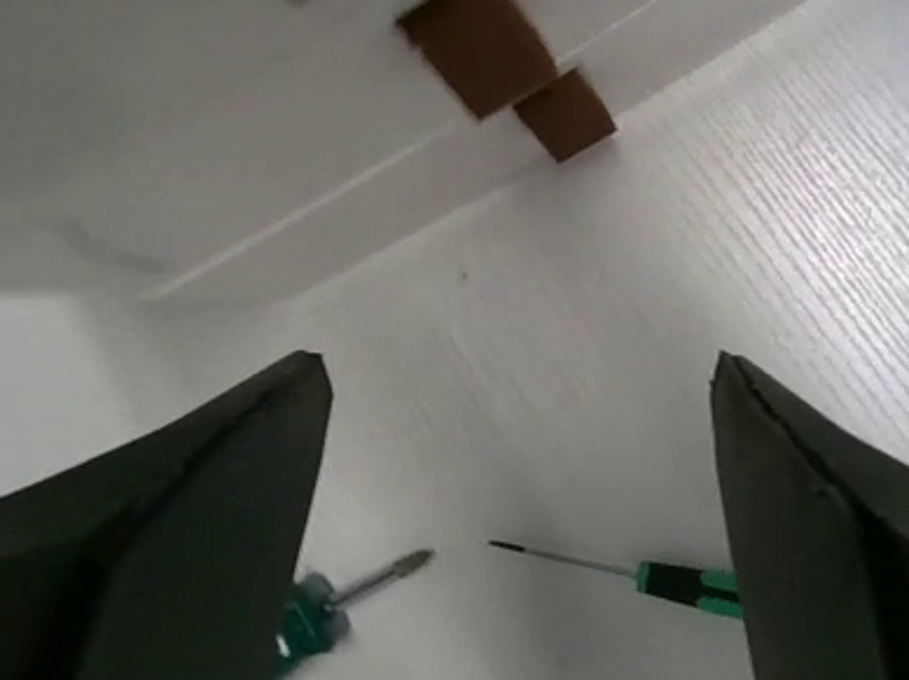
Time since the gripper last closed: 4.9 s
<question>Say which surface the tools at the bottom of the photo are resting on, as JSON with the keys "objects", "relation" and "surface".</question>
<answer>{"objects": "two screwdrivers", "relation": "on", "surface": "white surface"}</answer>
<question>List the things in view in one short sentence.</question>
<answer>There are two screwdrivers with green on their handles, two brown patches on a white object, a pale surface and two dark gripper fingers.</answer>
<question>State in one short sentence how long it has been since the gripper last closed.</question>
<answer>The gripper last closed 4.9 s ago.</answer>
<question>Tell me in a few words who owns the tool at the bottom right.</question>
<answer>Can't tell from the photo.</answer>
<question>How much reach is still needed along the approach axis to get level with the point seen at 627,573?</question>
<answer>1.1 inches</answer>
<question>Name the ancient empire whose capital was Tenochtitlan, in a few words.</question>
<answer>The Aztec Empire.</answer>
